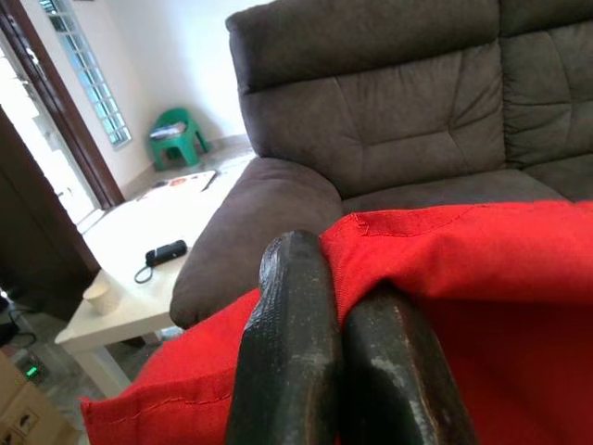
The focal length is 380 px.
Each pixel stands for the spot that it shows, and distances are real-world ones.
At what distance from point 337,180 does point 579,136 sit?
0.572 metres

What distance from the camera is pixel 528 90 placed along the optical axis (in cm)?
89.1

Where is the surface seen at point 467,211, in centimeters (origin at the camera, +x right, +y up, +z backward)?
(3.5, 0.2, -7.9)

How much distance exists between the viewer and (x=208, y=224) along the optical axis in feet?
2.469

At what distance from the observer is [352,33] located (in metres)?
0.880

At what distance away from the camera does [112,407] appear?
0.088 meters

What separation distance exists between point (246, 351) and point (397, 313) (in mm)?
24

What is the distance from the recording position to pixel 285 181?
2.814 feet

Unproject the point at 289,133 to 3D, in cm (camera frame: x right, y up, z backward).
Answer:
(-2.6, 22.2, -95.3)

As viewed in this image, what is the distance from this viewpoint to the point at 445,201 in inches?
32.18

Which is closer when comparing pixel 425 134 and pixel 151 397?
pixel 151 397

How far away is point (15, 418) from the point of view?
34.48 inches

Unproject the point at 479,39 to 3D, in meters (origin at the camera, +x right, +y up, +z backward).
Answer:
(0.425, 0.430, -0.891)

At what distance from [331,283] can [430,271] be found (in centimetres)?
1.7

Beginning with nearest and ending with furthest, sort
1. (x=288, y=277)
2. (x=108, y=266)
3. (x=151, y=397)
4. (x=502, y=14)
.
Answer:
(x=288, y=277), (x=151, y=397), (x=502, y=14), (x=108, y=266)

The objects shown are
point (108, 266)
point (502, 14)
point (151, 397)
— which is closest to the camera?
point (151, 397)

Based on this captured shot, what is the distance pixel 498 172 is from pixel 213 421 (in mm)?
974

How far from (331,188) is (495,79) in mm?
470

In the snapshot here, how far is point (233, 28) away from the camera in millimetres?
948

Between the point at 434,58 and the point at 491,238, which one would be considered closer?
the point at 491,238

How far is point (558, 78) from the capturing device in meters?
0.872

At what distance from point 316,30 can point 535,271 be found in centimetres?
94.3

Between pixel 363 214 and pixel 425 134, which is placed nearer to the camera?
pixel 363 214
